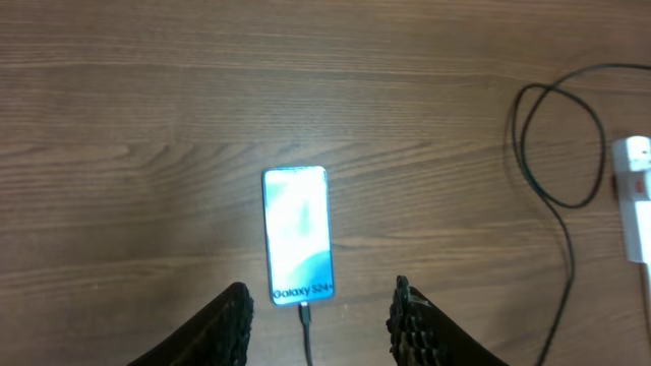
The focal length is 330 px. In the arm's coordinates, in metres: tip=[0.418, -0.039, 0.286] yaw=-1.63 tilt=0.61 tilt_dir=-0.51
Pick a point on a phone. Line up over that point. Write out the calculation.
Phone: at (295, 186)
Spot straight below the gripper: (250, 232)
Gap right in the picture: about 0.051 m
Gap up in the picture: about 0.055 m
Picture right, in the arm's axes = (cos(yaw), sin(yaw)) = (cos(-1.63), sin(-1.63)) = (-0.059, -0.998)
Picture up, in the arm's axes = (-sin(yaw), cos(yaw)) = (0.998, -0.059)
Move = gap right * picture right + gap up * picture up = 0.051 * (-0.059, -0.998) + 0.055 * (0.998, -0.059) = (0.052, -0.054) m
Target = tip + move = (0.418, -0.039) + (0.052, -0.054) = (0.470, -0.093) m
Length of the move = sqrt(0.052^2 + (-0.054)^2) = 0.075 m
Already lined up (within 0.02 m)? 0.075 >= 0.02, so no
